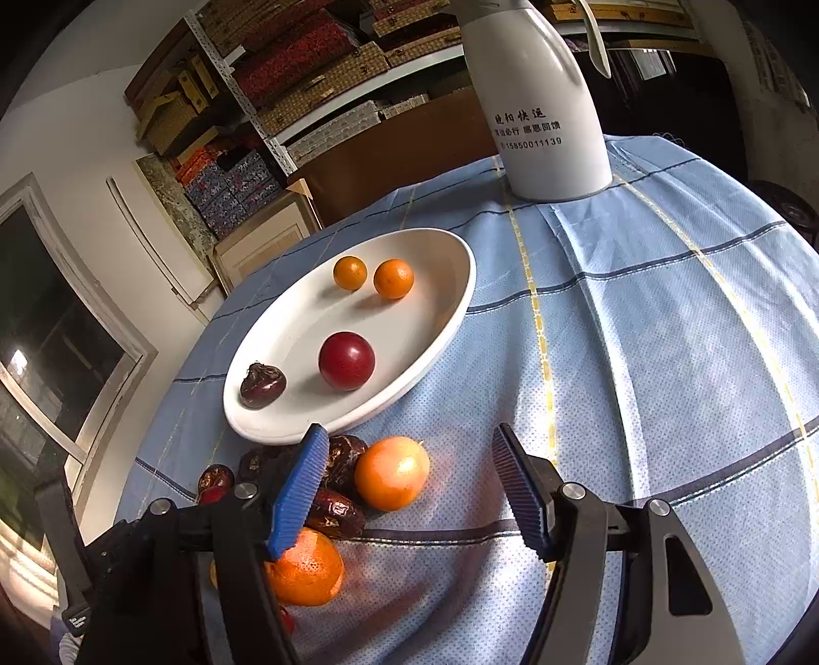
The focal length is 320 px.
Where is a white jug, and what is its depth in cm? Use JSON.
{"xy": [550, 128], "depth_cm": 24.6}
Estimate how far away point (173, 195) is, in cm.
112.1
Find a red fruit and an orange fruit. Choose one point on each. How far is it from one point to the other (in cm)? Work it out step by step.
Red fruit: pixel (345, 356), depth: about 20.8 cm
Orange fruit: pixel (390, 474), depth: about 14.6 cm
Gap across the image: about 6.6 cm
Depth gap = 20.8 - 14.6 = 6.2 cm
Distance = sqrt(gap across the image^2 + depth gap^2) = sqrt(6.6^2 + 6.2^2) = 9.1 cm
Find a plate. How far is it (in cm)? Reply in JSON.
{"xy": [410, 331], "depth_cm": 25.0}
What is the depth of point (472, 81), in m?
0.270
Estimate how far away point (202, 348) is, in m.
0.499
